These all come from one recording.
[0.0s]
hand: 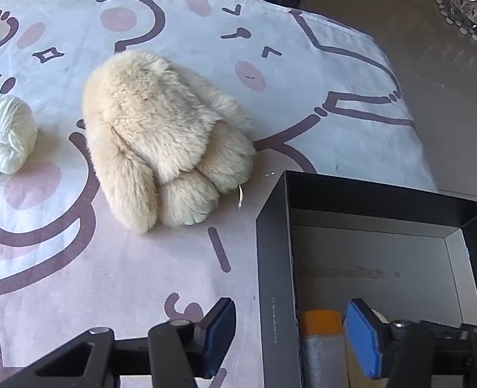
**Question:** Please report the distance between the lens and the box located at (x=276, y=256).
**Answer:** Roughly 22.9 centimetres

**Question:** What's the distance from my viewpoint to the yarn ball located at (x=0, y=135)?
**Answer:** Roughly 23.4 centimetres

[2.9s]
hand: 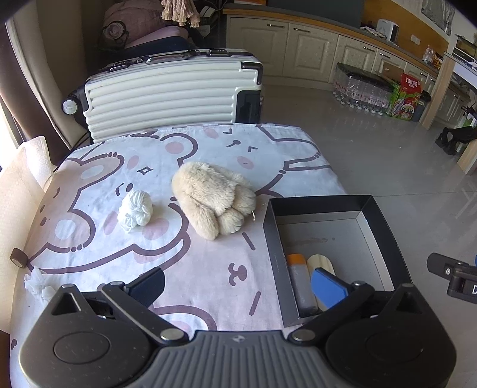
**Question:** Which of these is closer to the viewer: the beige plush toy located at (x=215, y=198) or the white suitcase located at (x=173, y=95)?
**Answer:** The beige plush toy

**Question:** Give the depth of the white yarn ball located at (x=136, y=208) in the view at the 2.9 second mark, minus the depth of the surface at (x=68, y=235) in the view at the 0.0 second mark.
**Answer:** 9.2 centimetres

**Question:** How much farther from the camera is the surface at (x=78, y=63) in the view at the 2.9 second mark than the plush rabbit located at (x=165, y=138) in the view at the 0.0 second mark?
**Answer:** 22.8 centimetres

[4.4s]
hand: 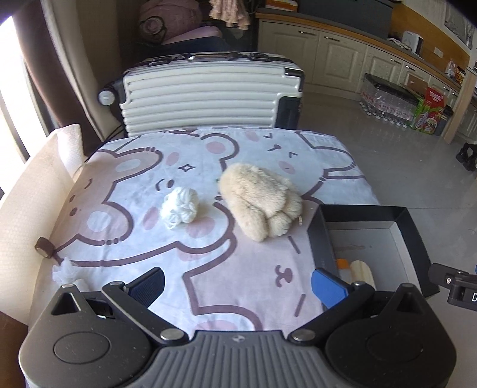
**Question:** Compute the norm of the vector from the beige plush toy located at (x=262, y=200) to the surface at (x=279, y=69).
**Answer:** Roughly 36.1 centimetres

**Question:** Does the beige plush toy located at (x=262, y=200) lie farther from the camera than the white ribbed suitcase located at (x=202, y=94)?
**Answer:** No

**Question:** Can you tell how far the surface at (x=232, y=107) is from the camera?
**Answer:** Roughly 53.3 centimetres

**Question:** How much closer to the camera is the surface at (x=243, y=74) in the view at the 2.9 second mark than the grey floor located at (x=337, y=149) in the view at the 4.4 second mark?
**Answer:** 8.0 centimetres

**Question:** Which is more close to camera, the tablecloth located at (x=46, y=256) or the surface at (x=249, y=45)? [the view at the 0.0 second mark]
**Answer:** The tablecloth located at (x=46, y=256)

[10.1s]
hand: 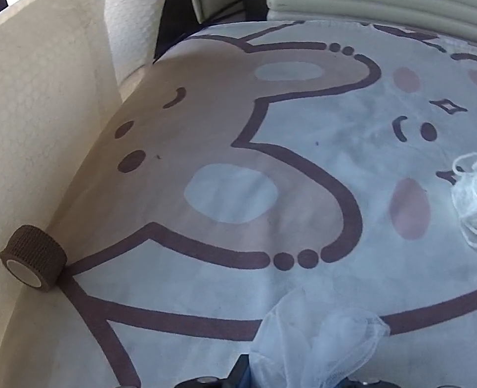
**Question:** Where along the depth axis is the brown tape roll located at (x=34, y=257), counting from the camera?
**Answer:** Roughly 21.0 centimetres

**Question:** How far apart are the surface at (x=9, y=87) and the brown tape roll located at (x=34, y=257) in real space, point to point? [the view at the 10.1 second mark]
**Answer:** Roughly 11.5 centimetres

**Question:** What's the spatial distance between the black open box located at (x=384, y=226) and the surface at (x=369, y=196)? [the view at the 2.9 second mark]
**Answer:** Roughly 6.4 centimetres

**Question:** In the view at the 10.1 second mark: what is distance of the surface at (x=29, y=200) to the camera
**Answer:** Roughly 24.5 centimetres

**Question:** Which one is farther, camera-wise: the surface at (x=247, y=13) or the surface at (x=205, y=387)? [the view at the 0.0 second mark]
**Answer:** The surface at (x=247, y=13)

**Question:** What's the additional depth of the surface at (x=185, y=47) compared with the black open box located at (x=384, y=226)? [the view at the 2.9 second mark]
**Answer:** Roughly 23.2 centimetres

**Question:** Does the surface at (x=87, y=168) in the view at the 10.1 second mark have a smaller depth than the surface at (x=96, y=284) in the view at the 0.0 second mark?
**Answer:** No

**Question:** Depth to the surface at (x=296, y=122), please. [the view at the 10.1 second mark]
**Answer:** Roughly 29.4 centimetres

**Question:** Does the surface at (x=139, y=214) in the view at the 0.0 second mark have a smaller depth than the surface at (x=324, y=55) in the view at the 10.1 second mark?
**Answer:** Yes

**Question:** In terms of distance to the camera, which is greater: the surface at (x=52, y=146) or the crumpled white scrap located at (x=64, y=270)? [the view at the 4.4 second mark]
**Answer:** The surface at (x=52, y=146)

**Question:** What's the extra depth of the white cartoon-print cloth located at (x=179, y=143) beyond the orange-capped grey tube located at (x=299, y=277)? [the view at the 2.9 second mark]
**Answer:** Roughly 23.1 centimetres

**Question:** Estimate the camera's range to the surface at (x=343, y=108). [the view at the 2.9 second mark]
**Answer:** Roughly 116.6 centimetres

